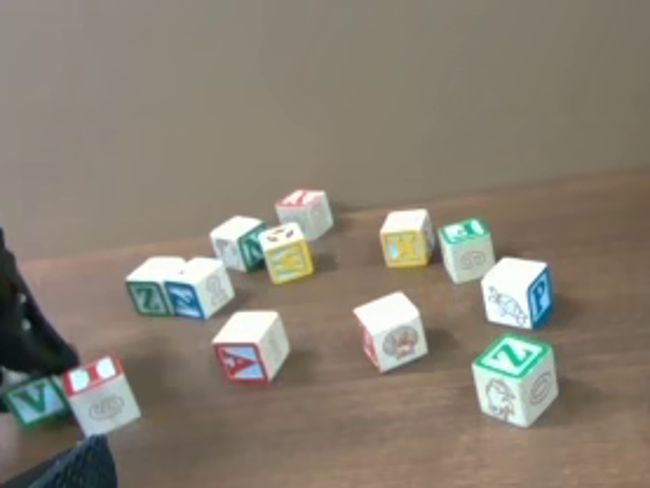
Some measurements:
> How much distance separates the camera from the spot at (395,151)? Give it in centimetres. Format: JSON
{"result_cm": 62.3}
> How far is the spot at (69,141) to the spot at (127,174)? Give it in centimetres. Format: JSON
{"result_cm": 5.1}
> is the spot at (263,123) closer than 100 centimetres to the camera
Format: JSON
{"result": true}
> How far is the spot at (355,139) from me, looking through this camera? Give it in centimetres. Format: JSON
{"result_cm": 62.4}
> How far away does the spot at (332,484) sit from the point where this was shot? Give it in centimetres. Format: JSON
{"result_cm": 37.2}
